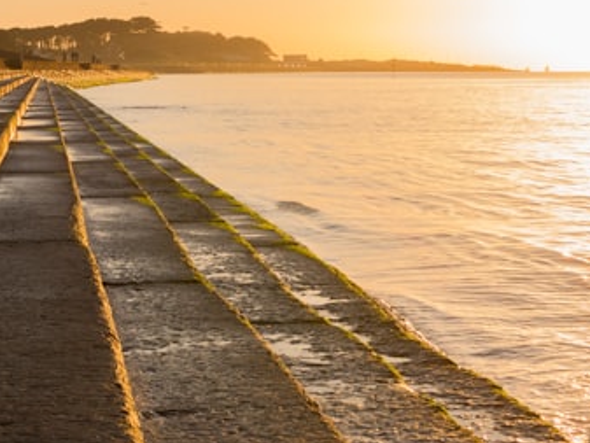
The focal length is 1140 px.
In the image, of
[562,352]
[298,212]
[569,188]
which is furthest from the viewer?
[569,188]

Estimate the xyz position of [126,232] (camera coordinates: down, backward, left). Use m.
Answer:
(0.08, -8.10, 1.15)

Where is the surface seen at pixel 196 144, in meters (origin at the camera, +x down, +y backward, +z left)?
(-2.16, -32.89, 2.71)

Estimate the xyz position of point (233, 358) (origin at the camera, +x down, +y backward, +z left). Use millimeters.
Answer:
(500, -4220, 217)

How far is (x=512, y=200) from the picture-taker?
58.3 feet

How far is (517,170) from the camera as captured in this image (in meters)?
24.4

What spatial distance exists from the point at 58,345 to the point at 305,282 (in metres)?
4.76

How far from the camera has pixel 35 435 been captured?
2486mm

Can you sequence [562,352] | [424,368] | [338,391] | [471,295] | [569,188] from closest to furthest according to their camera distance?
1. [338,391]
2. [424,368]
3. [562,352]
4. [471,295]
5. [569,188]

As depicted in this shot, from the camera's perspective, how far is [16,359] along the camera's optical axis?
10.1 ft

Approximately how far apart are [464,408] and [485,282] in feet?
17.9

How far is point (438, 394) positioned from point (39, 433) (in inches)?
109

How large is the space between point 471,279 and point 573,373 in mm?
3786

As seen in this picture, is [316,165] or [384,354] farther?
[316,165]

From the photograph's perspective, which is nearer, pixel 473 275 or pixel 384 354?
pixel 384 354

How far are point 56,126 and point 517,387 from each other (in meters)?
14.4

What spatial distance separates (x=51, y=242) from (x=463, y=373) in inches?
77.2

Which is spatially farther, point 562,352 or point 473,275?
point 473,275

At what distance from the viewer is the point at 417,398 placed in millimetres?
4392

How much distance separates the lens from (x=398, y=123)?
165 feet

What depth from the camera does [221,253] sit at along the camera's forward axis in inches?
328

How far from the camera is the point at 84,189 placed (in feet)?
36.5

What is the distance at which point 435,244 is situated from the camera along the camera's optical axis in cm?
1281
